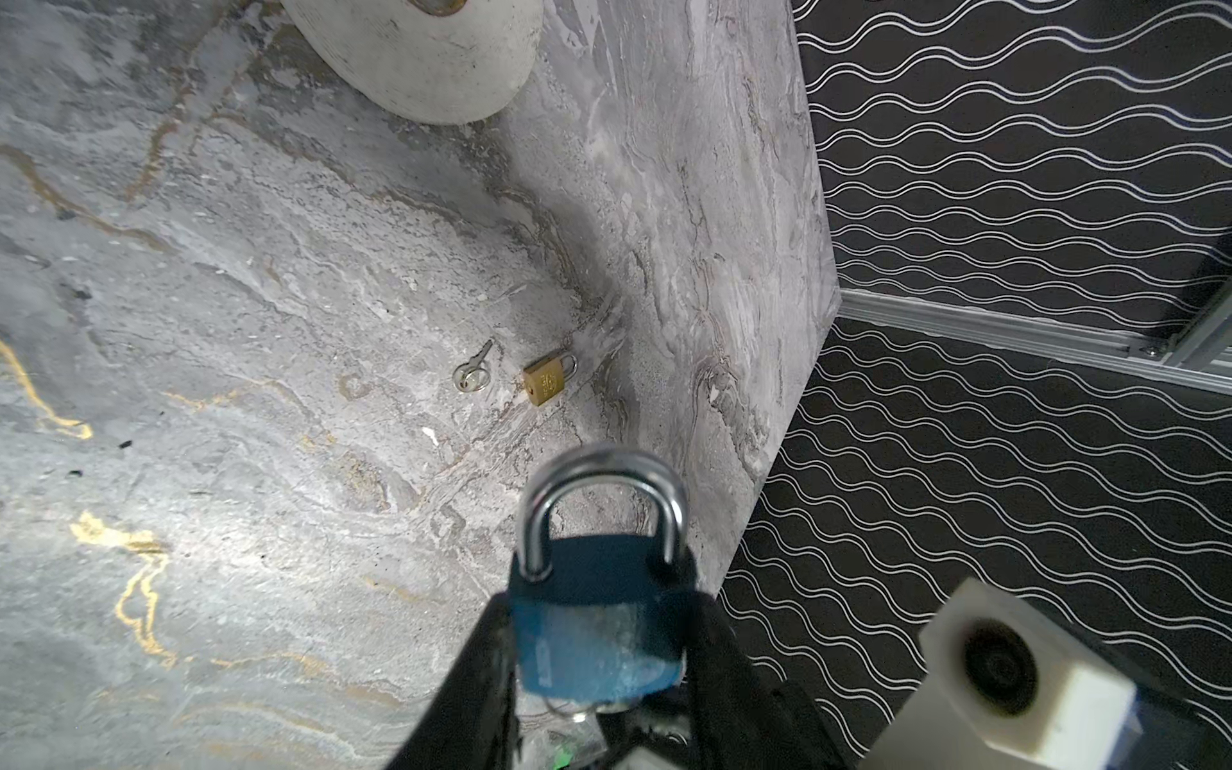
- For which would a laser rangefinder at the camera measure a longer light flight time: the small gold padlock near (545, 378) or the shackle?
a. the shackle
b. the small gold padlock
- b.
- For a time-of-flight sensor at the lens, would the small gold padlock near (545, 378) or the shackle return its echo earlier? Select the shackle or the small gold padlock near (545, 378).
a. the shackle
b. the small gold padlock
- a.
